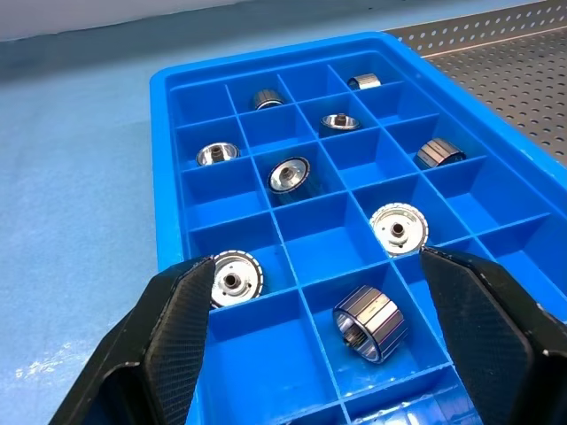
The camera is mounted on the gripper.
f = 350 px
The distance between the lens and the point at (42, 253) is 0.25m.
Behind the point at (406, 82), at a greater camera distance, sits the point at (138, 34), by 0.19m.
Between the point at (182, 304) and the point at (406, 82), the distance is 0.30m.
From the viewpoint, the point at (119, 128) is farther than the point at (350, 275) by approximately 0.16m.
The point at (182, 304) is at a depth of 0.08m.
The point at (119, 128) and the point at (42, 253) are 0.15m apart.
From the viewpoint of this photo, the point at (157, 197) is 0.20m away.
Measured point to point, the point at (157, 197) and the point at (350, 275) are 0.12m apart.
